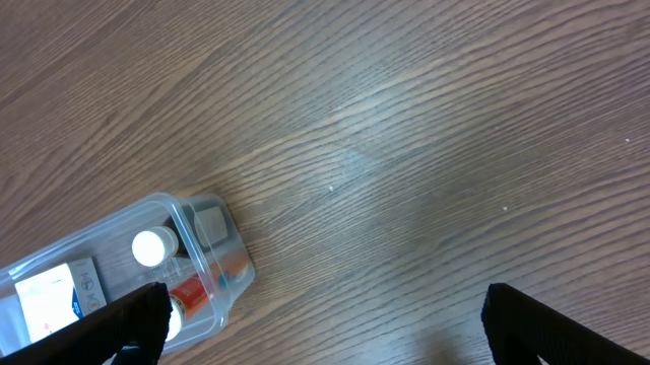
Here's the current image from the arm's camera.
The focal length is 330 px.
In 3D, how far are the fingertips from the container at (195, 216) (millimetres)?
241
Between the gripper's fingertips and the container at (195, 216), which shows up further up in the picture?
the container at (195, 216)
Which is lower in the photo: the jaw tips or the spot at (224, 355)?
the spot at (224, 355)
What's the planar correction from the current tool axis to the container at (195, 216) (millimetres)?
119 left, 85 down
